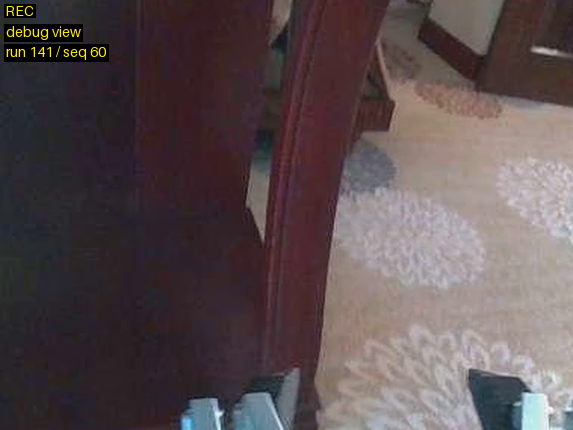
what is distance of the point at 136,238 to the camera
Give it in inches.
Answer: ~37.0 inches
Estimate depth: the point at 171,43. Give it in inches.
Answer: ~33.1 inches
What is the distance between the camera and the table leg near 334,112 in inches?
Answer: ~22.3 inches
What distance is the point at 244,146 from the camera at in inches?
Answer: ~38.3 inches
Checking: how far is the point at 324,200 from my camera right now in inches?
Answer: ~24.3 inches
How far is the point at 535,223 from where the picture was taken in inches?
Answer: ~52.4 inches
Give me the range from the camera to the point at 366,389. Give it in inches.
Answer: ~33.8 inches
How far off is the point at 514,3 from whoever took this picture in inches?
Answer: ~72.7 inches
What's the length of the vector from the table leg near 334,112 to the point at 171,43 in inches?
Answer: ~14.3 inches
